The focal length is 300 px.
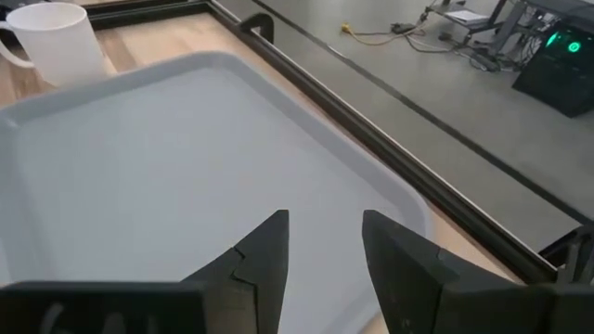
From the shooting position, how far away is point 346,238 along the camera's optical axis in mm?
311

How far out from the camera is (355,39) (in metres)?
2.627

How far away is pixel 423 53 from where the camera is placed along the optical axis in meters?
2.565

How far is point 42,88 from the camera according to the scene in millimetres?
430

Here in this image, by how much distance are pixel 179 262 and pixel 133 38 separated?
0.465m

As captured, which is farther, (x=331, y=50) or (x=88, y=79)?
(x=331, y=50)

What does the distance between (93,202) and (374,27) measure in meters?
2.988

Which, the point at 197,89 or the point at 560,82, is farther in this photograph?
the point at 560,82

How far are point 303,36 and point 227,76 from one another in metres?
2.324

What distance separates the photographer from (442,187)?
0.353m

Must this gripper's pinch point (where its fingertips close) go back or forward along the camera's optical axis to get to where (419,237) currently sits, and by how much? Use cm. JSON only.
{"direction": "back", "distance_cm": 2.7}

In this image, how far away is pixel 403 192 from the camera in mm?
339

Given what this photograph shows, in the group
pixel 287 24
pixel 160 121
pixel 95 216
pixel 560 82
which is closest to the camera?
pixel 95 216

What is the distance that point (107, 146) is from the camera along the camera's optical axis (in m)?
0.363

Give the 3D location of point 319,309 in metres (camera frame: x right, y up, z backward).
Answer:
(0.018, -0.121, -0.262)

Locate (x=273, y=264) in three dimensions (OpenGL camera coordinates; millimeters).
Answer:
(-6, -23, -73)

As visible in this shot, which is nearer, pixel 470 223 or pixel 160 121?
pixel 470 223

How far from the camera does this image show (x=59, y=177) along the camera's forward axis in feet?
1.069

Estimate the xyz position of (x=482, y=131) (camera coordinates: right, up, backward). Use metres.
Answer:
(1.162, 0.244, -1.907)

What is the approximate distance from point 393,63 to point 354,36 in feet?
1.618

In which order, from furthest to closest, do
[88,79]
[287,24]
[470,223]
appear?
[287,24] → [88,79] → [470,223]

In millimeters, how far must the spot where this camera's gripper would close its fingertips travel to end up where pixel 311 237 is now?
206

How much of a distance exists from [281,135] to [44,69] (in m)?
0.338

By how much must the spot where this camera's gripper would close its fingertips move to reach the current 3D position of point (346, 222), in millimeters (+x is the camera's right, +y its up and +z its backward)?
(41, -38, -215)

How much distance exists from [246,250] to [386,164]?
0.340 metres

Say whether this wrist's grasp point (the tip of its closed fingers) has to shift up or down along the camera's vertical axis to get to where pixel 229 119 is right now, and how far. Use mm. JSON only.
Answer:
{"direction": "up", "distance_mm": 88}

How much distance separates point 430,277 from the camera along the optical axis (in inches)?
2.48
